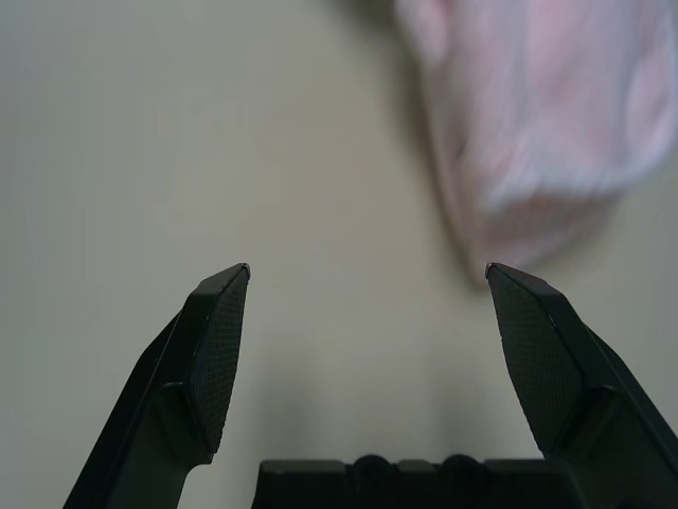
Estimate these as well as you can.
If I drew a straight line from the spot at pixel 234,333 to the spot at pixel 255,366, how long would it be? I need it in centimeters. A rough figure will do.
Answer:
About 12 centimeters, straight-line.
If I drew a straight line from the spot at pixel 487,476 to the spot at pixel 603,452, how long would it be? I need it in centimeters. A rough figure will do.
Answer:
About 4 centimeters, straight-line.
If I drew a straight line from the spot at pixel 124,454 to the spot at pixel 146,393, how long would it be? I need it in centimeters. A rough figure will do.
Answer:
About 1 centimeter, straight-line.
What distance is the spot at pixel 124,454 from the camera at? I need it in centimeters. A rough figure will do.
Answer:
The spot at pixel 124,454 sits about 7 centimeters away.
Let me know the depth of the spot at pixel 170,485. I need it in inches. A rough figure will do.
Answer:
Roughly 3 inches from the viewpoint.
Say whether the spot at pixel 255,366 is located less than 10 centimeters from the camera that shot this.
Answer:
Nope.
